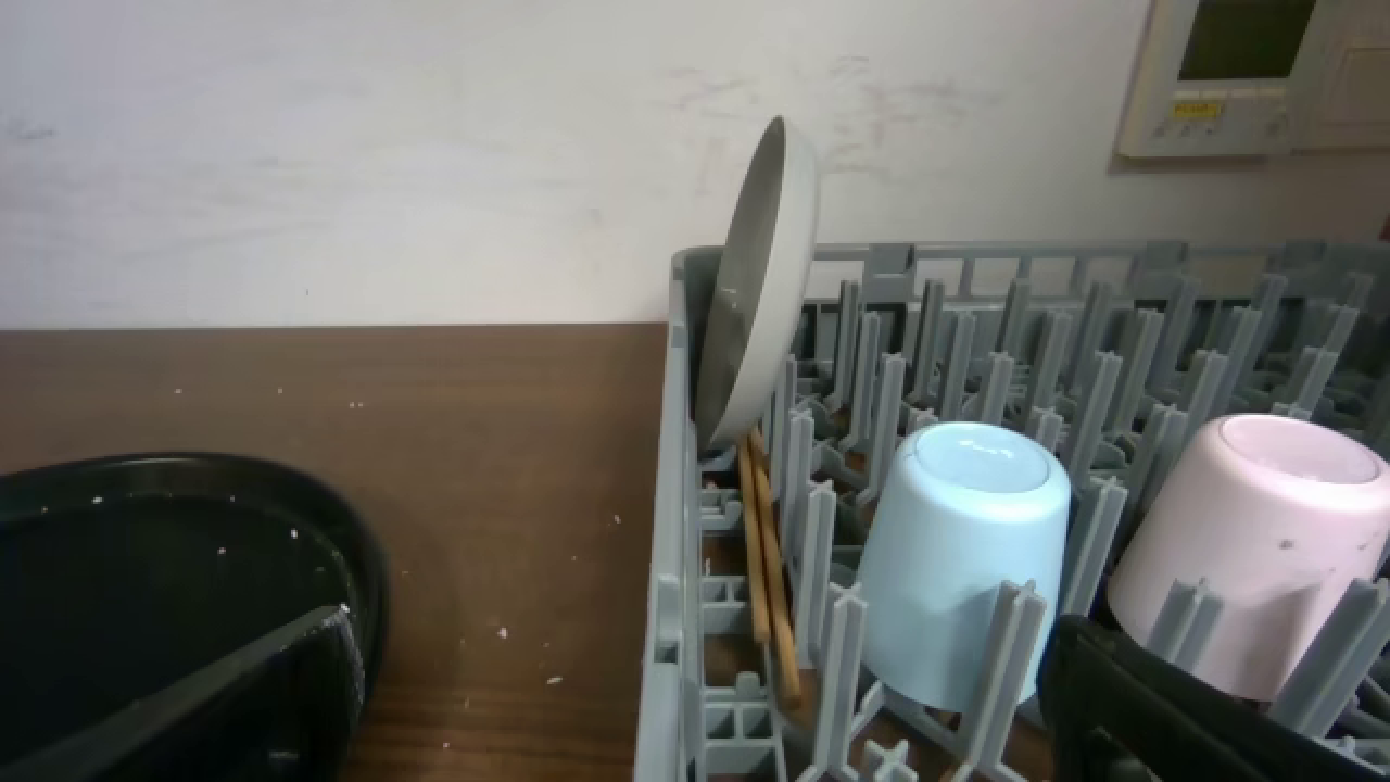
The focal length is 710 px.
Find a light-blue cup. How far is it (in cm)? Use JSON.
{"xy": [967, 533], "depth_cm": 22.3}
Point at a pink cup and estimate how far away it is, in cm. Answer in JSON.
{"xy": [1267, 522], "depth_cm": 22.8}
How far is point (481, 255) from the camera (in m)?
0.61
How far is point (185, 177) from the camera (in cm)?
57.9
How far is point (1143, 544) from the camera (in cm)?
27.1
